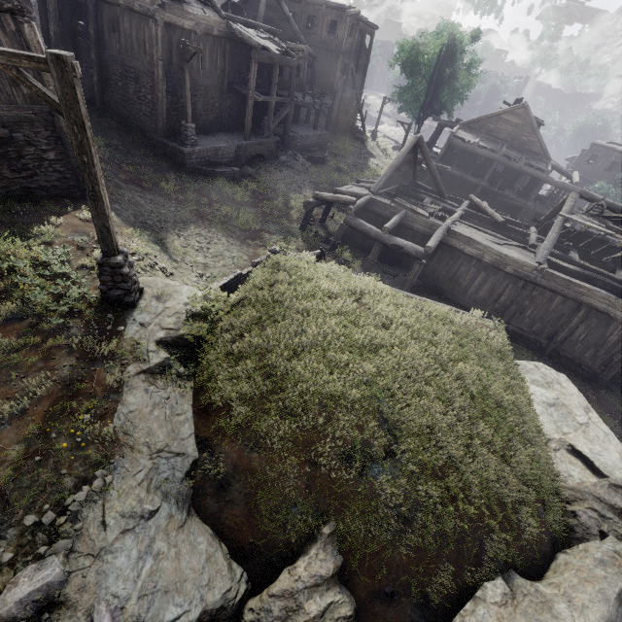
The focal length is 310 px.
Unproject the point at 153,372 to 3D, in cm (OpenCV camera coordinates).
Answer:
(-335, 131, 660)

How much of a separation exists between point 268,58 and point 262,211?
1010cm

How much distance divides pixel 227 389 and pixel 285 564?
3.09 m

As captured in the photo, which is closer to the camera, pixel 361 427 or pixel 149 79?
pixel 361 427

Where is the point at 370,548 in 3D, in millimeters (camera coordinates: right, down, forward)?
(1013, 4029, 5273)

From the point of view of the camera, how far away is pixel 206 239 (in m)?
14.8

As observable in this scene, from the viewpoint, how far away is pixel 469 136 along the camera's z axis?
2809 centimetres

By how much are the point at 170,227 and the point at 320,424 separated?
40.2ft

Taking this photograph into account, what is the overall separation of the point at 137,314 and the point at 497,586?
9026 millimetres

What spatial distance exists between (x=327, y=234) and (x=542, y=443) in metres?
14.5

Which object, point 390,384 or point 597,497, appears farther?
point 597,497

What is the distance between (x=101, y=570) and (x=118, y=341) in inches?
161

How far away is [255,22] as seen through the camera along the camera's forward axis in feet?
69.1

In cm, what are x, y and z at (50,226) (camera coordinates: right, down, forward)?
(-759, -245, 905)

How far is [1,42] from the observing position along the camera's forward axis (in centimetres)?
815

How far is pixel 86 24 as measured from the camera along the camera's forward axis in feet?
57.0

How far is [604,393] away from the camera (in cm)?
1463

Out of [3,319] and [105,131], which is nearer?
[3,319]

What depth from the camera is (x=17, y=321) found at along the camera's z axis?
6.59 meters

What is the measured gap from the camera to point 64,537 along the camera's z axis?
14.1ft

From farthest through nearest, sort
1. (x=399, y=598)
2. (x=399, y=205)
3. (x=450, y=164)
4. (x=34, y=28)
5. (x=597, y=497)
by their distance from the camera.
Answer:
1. (x=450, y=164)
2. (x=399, y=205)
3. (x=34, y=28)
4. (x=597, y=497)
5. (x=399, y=598)

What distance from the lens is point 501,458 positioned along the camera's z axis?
653cm

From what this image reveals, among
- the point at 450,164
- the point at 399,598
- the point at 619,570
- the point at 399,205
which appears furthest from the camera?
the point at 450,164
